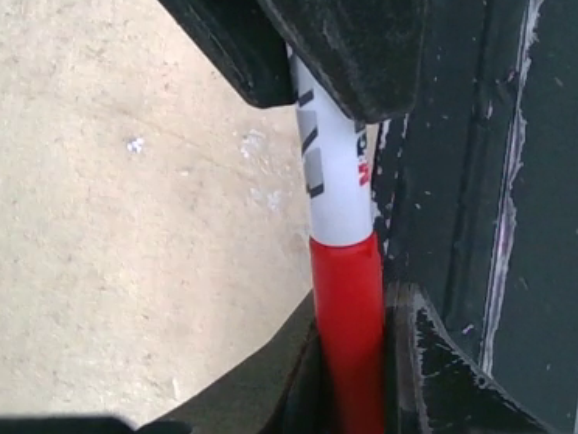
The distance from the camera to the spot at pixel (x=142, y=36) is 11 inches.
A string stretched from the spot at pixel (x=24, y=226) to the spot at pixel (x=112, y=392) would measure 3 inches.
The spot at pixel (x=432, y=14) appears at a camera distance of 12 inches.
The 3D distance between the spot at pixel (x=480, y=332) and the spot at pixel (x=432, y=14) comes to 6 inches.
